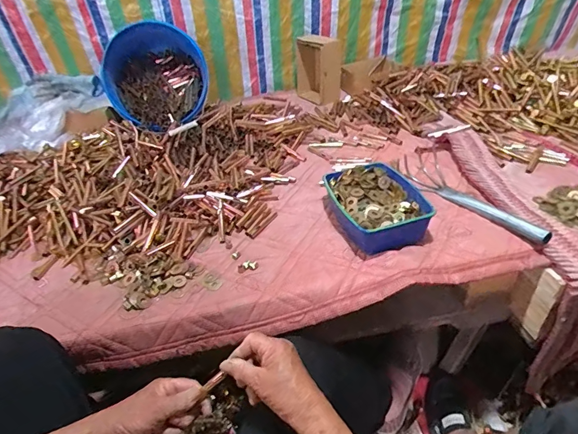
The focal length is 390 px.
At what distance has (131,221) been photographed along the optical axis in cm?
75.2

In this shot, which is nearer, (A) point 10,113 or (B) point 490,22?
(A) point 10,113

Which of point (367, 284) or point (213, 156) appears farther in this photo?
point (213, 156)

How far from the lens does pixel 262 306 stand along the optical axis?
0.62 meters

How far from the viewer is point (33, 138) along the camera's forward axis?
1.05 metres

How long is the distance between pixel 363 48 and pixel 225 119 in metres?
0.60

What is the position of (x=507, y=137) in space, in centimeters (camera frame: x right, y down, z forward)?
(53.0, -19.3, 97.7)

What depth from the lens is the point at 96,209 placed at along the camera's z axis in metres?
0.77

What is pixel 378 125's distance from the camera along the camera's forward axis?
1075mm

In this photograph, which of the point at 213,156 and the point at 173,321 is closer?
the point at 173,321

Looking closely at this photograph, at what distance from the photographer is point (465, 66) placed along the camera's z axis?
1.19m

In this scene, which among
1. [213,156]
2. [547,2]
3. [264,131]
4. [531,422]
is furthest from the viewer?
[547,2]

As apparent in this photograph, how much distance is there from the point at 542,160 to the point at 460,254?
411 millimetres

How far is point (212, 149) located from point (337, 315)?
1.861 feet

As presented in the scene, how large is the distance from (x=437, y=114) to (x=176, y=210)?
766 millimetres

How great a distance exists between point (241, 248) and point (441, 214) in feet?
1.24

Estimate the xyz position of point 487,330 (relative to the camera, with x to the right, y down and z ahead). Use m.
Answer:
(0.461, 0.265, 0.932)

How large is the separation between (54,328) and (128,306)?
4.47 inches

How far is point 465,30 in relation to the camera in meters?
1.39

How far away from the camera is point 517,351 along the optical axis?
0.92 metres

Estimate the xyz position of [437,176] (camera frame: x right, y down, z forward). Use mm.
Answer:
(320, -87, 859)

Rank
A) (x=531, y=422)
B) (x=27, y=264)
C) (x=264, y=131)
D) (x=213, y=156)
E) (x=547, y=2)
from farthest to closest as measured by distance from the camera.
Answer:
1. (x=547, y=2)
2. (x=264, y=131)
3. (x=213, y=156)
4. (x=27, y=264)
5. (x=531, y=422)

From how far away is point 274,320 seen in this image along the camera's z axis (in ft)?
2.04
